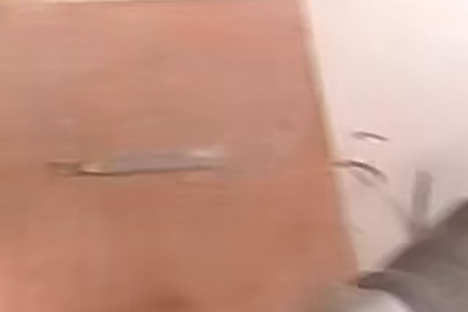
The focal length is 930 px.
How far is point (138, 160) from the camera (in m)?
0.954
